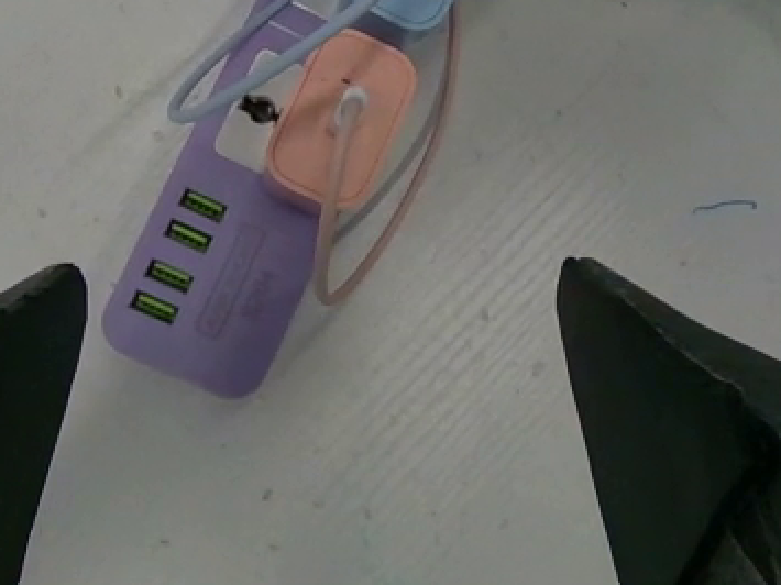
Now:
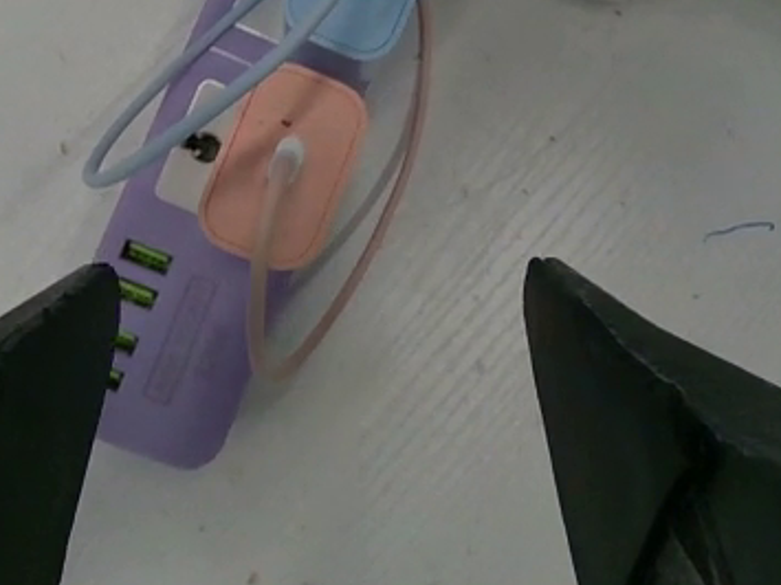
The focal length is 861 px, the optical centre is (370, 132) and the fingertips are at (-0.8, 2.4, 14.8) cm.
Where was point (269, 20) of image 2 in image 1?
[322, 0]
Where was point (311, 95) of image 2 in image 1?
[369, 58]
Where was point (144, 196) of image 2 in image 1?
[203, 150]
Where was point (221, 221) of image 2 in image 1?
[287, 163]
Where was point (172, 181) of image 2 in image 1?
[231, 137]
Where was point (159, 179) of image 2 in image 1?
[218, 135]
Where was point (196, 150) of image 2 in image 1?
[250, 113]
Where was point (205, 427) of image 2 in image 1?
[248, 360]
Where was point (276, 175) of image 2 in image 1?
[345, 119]
